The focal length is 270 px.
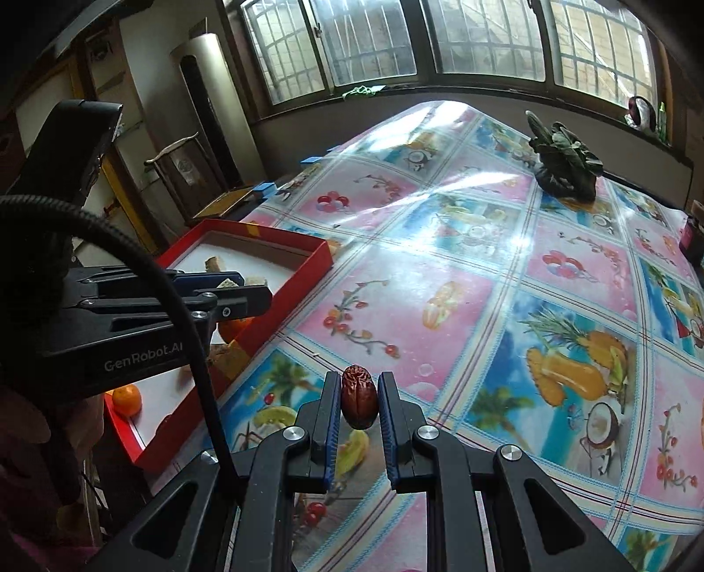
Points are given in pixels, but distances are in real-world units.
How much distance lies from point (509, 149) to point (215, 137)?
71.98 inches

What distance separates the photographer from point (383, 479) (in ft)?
0.440

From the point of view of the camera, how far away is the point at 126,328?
73 millimetres

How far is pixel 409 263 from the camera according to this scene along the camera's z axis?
0.252m

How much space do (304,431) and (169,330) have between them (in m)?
0.058

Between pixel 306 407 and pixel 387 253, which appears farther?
pixel 387 253

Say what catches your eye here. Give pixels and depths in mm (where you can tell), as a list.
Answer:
- wrinkled red date (359, 403): 112 mm
- small orange (126, 399)

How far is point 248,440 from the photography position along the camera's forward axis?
0.543 feet

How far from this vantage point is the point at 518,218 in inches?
10.49

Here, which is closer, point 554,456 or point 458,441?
point 458,441

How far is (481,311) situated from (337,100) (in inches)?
62.25

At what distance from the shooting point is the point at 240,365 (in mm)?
205

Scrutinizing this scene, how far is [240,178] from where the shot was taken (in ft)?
5.375

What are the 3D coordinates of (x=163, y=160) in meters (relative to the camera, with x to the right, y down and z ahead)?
(-1.166, -0.931, 1.151)

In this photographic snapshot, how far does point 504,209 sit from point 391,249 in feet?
0.540

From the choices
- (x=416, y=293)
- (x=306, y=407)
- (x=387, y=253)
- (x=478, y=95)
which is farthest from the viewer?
(x=478, y=95)

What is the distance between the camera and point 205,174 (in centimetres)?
145.3

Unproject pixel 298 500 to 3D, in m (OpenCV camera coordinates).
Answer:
(-0.034, 0.113, 0.132)
